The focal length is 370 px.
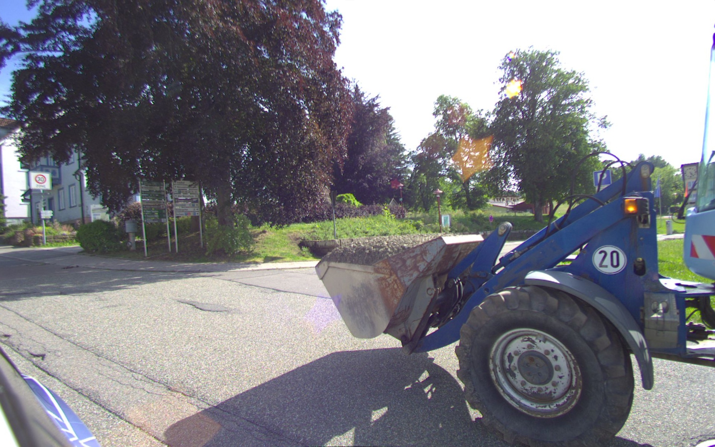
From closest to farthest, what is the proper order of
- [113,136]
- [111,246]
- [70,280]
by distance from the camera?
1. [70,280]
2. [113,136]
3. [111,246]

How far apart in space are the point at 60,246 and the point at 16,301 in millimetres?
14514

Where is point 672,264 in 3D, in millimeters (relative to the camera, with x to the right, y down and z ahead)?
(2041, 262, 2366)

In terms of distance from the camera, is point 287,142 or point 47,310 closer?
point 47,310

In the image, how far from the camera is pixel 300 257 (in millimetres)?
14764

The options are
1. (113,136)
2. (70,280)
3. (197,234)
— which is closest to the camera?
(70,280)

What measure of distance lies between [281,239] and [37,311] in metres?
10.6

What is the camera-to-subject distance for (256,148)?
13.4 metres

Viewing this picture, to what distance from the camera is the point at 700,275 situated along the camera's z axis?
2282mm

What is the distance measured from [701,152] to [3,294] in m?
11.3

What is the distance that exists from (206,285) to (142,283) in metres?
1.73

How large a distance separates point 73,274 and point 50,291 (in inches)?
114

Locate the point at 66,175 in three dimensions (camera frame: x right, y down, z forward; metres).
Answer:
(-19.42, -3.10, 25.32)

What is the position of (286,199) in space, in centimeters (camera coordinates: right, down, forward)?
(-237, -81, 1351)

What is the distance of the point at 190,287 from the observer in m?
8.43

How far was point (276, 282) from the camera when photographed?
8970 millimetres

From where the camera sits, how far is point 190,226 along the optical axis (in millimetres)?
18407

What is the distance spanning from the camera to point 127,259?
13157mm

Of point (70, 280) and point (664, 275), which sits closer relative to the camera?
point (664, 275)

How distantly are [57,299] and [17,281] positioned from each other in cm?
362

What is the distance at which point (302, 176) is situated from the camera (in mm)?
13208

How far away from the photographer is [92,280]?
951 centimetres

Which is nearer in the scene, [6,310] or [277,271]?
[6,310]
